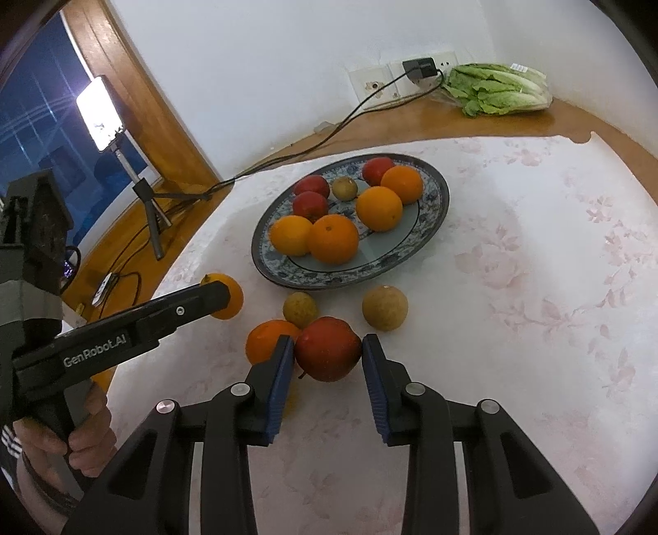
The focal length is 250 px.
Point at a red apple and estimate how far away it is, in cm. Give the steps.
Position in the image: (313, 182)
Opposite edges: (295, 184), (329, 187)
Apparent size = sqrt((329 - 295)^2 + (187 - 184)^2) = 34 px
Actual size ≈ 3.2 cm
Distance = focal length * actual size / apparent size = 250 * 3.2 / 34 = 23.5 cm
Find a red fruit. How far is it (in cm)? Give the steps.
Position in the image: (327, 348)
Opposite edges: (305, 371), (350, 327)
Apparent size = sqrt((350 - 305)^2 + (371 - 327)^2) = 63 px
Actual size ≈ 2.9 cm
Distance = focal length * actual size / apparent size = 250 * 2.9 / 63 = 11.5 cm
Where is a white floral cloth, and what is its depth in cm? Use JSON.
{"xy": [533, 290], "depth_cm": 11.6}
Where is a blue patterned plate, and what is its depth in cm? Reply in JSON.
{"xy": [382, 251], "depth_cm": 17.4}
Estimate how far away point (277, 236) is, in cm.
19.2
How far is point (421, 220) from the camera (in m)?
0.176
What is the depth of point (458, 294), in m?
0.139
